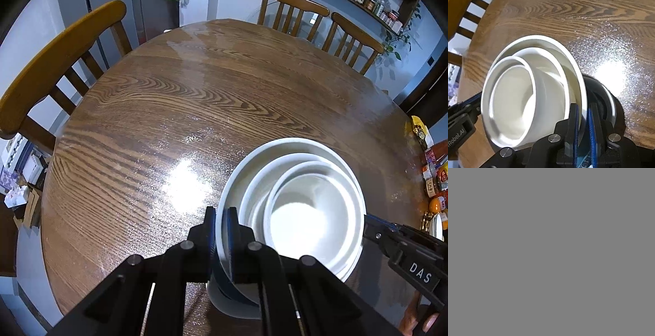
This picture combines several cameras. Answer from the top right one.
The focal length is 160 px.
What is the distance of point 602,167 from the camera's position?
0.068 meters

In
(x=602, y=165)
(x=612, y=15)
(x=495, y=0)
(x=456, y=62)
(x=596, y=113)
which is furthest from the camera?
(x=456, y=62)

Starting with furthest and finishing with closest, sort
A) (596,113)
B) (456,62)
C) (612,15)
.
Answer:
(456,62)
(612,15)
(596,113)

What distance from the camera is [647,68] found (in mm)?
156

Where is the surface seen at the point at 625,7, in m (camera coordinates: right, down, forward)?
(0.103, -0.108, 0.185)

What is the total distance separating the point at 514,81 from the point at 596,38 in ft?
0.401

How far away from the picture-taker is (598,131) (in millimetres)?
86

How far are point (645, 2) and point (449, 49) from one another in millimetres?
1853

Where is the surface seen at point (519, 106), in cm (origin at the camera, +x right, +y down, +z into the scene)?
(-3.8, 2.6, 17.9)

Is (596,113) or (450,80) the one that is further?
(450,80)

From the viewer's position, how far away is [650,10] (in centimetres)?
16.4

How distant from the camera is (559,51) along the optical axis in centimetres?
14.0

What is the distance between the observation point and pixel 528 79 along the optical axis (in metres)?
0.167

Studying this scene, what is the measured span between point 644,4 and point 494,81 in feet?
0.726

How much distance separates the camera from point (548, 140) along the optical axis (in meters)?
0.084

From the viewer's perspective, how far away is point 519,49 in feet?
0.575

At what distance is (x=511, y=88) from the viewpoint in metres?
0.176

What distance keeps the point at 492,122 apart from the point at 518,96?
44mm

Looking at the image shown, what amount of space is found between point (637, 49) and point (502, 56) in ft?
0.546

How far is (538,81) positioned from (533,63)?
40mm

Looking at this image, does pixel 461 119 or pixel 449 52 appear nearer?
pixel 461 119

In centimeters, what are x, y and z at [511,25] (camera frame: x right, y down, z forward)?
(-9.2, -12.4, 32.0)

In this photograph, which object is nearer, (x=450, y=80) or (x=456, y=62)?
(x=456, y=62)
